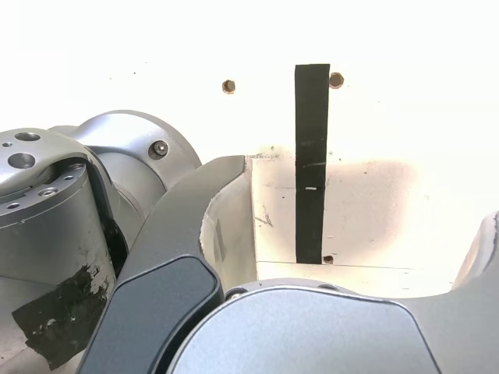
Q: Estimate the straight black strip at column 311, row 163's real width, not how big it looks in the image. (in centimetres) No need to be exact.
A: The straight black strip at column 311, row 163: about 2 centimetres.
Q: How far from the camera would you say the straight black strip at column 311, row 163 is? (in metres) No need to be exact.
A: That's 0.18 metres.
